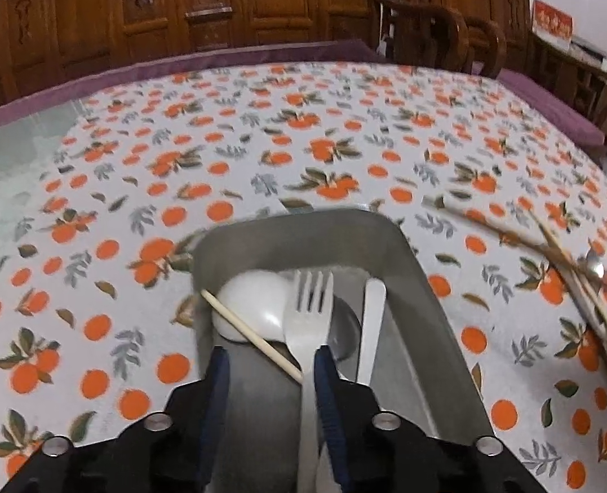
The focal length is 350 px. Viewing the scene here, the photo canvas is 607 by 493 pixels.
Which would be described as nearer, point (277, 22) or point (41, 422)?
point (41, 422)

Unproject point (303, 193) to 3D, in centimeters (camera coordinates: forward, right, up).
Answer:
(30.4, 0.0, 4.7)

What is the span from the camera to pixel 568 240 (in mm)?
292

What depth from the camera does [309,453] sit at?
5.75 inches

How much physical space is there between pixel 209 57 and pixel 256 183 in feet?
2.860

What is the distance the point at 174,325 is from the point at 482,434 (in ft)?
0.621

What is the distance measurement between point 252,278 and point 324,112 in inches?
11.72

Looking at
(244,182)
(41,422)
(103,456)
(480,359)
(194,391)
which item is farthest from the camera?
(244,182)

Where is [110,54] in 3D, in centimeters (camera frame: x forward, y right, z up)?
(94.2, -65.4, 69.1)

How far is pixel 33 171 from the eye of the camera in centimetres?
33.7

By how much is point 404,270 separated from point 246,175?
0.184 meters

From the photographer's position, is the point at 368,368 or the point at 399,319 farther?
the point at 399,319

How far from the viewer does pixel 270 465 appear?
152mm

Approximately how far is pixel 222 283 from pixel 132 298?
7.1cm

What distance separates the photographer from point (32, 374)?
0.556 ft

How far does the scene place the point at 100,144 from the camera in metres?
0.369

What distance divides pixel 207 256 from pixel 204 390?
0.367 feet

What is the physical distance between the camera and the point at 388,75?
0.559 metres

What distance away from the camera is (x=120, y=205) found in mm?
287

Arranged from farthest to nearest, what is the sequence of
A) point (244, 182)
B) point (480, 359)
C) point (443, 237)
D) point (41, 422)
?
point (244, 182) > point (443, 237) > point (480, 359) > point (41, 422)

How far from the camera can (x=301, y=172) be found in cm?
32.6

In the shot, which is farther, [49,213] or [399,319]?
[49,213]

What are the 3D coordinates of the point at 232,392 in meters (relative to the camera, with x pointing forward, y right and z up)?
(0.179, -0.039, -0.082)
